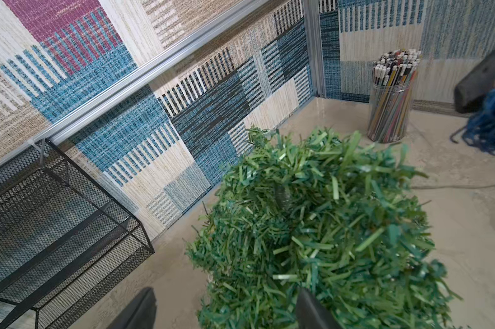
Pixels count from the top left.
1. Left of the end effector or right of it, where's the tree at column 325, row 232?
right
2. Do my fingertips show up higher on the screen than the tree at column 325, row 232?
no
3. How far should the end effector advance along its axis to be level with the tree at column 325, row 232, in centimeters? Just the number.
3.7
